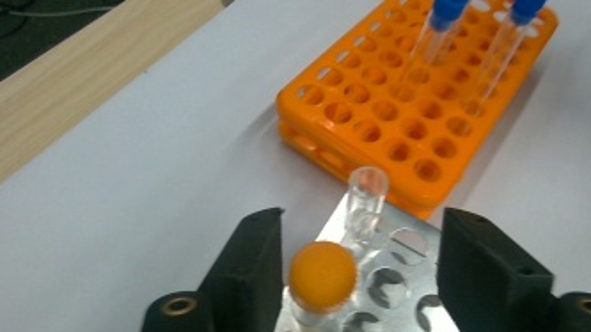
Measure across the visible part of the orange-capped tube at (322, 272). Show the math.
Real size: about 2.1 cm
Edges: (322, 242), (322, 313)
Size in pixels = 313 - 242 = 71 px
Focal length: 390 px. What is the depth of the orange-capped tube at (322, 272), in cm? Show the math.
Distance = focal length * real size / size in pixels = 390 * 2.1 / 71 = 11.5 cm
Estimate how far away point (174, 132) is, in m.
0.284
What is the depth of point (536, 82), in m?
0.356
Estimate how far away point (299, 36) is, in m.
0.346
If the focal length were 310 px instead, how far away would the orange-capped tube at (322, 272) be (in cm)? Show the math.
Distance = focal length * real size / size in pixels = 310 * 2.1 / 71 = 9.2 cm
